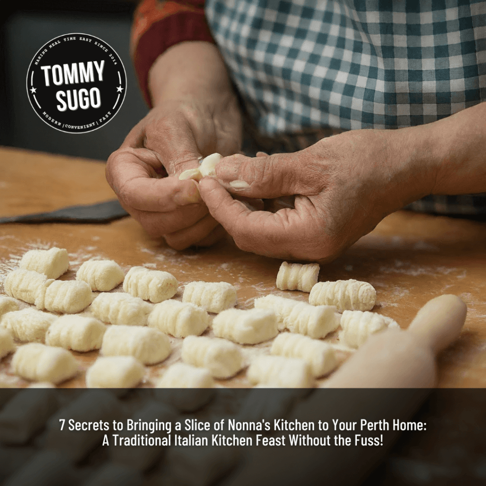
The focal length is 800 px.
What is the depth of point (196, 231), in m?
0.84
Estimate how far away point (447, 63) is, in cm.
81.7
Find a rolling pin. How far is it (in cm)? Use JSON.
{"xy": [405, 350], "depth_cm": 57.6}
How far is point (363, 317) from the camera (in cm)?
65.9
